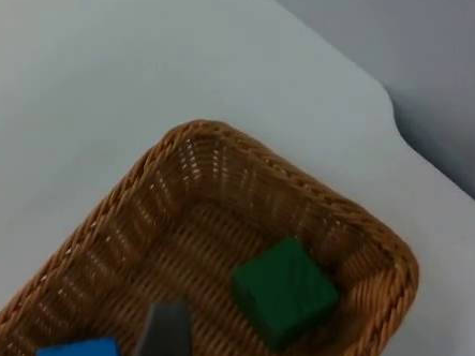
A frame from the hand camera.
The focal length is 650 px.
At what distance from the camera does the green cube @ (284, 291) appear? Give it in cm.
41.2 cm

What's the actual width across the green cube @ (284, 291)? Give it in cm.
6.1 cm

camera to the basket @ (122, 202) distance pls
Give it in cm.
45.0 cm

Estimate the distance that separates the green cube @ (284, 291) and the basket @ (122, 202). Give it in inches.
4.8 in

